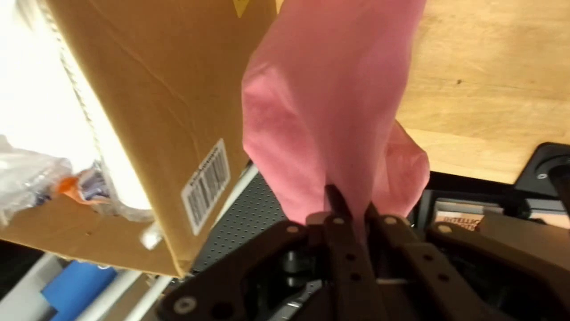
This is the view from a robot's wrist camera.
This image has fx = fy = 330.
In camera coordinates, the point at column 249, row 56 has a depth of 33.6 cm.
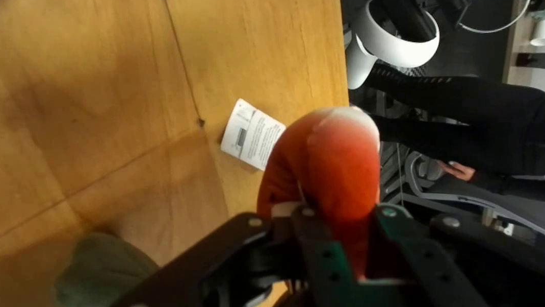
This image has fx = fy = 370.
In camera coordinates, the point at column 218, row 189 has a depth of 22.0 cm.
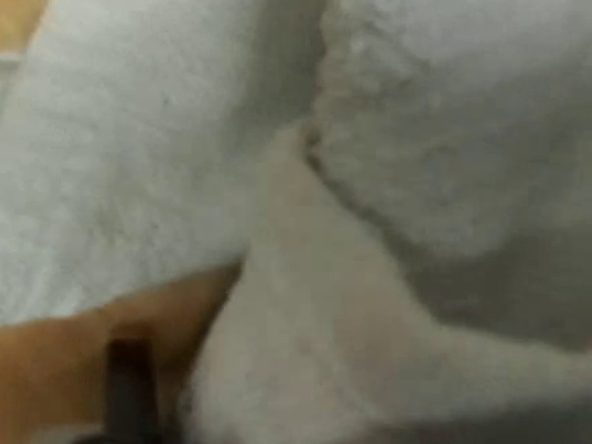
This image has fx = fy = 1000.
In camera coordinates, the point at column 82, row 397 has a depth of 17.3 cm.
